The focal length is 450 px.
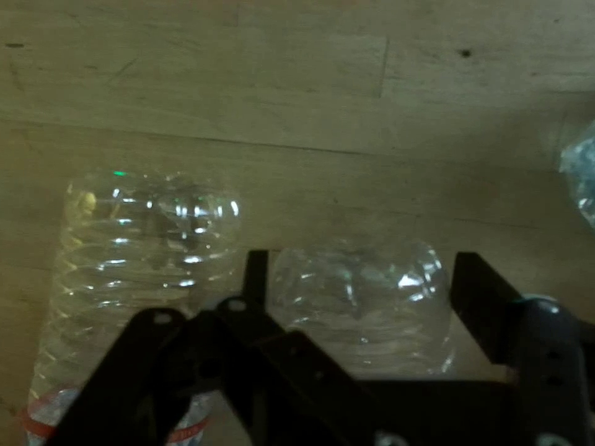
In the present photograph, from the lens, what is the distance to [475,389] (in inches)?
3.74

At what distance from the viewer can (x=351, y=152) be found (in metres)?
0.192

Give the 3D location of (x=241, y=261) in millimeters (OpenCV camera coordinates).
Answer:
(-26, 17, 206)

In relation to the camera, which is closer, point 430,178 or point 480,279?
point 480,279

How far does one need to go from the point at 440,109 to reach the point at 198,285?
4.80 inches

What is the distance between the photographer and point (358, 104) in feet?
0.615

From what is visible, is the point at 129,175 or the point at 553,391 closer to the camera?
the point at 553,391

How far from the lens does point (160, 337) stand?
10.5cm

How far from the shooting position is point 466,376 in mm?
209

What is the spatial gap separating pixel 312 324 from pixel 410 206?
65 millimetres

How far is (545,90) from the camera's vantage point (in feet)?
0.590

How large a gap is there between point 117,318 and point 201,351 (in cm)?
8.3

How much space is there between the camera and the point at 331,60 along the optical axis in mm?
185

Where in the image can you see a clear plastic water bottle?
(362,310)

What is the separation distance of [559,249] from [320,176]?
102 mm

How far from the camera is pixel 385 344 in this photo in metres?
0.194

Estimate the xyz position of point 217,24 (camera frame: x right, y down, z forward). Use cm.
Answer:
(-3.3, -8.2, 18.5)

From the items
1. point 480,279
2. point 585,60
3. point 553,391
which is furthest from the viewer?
point 585,60
